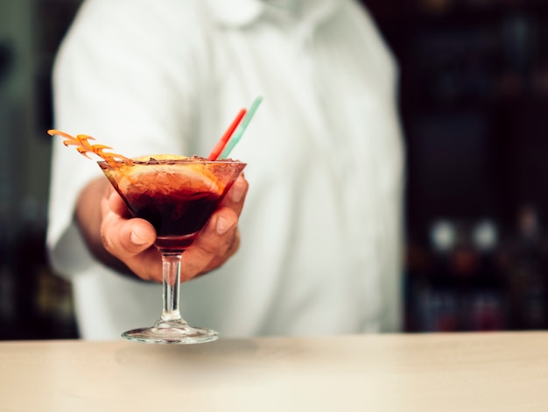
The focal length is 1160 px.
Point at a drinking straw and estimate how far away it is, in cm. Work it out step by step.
Position in the image: (241, 129)
Opposite edges: (222, 158), (261, 96)
Size in pixels = sqrt((261 - 222)**2 + (158 - 96)**2) = 73 px
Physical size ~ 5.3 cm
Distance from the camera = focal length * physical size / size in pixels = 1160 * 5.3 / 73 = 84.2 cm
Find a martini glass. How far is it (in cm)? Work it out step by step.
Position in the image: (173, 223)
Opposite edges: (172, 343), (173, 157)
Size in pixels = sqrt((173 - 172)**2 + (343 - 157)**2) = 186 px
Physical size ~ 13.2 cm
Distance from the camera = focal length * physical size / size in pixels = 1160 * 13.2 / 186 = 82.3 cm
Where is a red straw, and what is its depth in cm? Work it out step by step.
Position in the image: (226, 136)
Opposite edges: (210, 159), (244, 109)
Size in pixels = sqrt((244 - 210)**2 + (159 - 109)**2) = 60 px
Physical size ~ 4.4 cm
Distance from the camera = focal length * physical size / size in pixels = 1160 * 4.4 / 60 = 85.1 cm
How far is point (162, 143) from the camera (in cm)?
107.2
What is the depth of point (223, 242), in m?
0.842
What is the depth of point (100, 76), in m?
1.121
